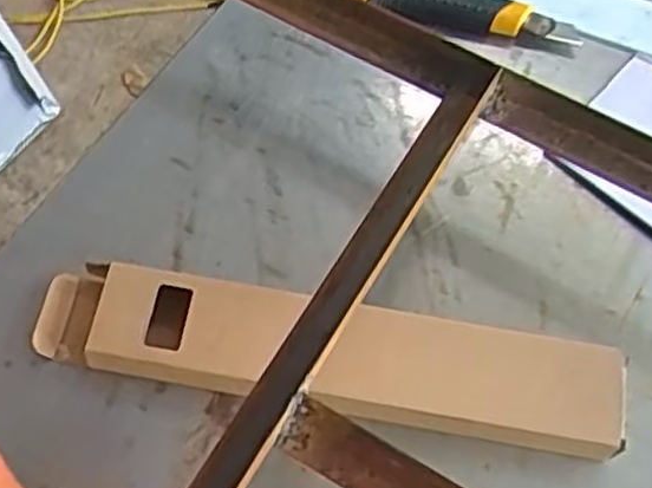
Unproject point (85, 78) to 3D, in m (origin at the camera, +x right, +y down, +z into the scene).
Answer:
(-0.440, -0.303, 1.518)

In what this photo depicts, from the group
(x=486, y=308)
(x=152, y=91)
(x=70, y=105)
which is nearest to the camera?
(x=486, y=308)

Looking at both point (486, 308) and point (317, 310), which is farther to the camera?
point (486, 308)

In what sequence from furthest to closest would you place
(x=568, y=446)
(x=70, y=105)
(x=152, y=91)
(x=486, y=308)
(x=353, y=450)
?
(x=70, y=105)
(x=152, y=91)
(x=486, y=308)
(x=568, y=446)
(x=353, y=450)

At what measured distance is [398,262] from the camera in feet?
1.822

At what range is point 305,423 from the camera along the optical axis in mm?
421

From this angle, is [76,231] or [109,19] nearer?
[76,231]

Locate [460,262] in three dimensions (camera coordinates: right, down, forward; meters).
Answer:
(0.088, 0.012, 0.560)

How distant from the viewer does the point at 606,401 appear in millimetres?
492

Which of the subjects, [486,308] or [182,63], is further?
[182,63]

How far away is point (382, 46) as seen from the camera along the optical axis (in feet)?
1.717

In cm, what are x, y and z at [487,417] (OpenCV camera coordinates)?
(9.2, 9.9, 48.9)

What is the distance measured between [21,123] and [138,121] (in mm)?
901

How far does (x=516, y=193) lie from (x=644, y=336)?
123 mm

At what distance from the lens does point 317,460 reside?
42.1 cm

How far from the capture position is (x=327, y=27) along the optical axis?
541mm

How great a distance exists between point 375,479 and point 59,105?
1228 mm

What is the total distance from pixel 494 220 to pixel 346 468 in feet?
0.734

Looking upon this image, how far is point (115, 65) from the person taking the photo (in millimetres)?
1519

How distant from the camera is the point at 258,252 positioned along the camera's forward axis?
55.6cm

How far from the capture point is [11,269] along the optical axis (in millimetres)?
549

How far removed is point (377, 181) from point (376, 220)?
115 mm

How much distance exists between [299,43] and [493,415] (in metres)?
0.305
